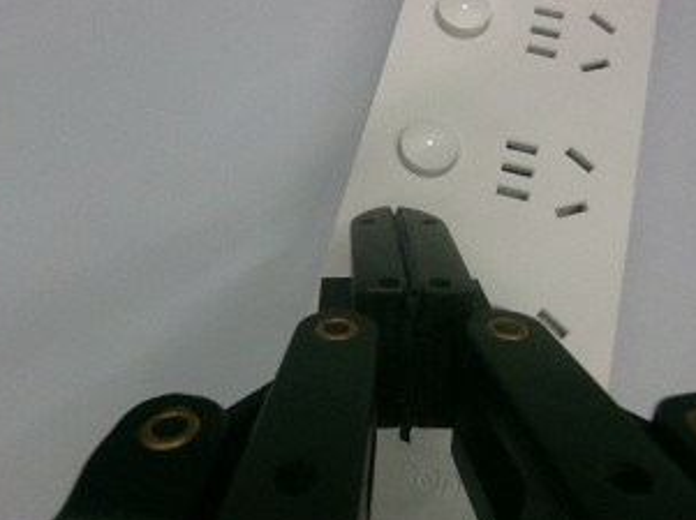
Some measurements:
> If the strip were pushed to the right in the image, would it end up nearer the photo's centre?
No
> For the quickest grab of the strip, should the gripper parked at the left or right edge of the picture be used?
Right
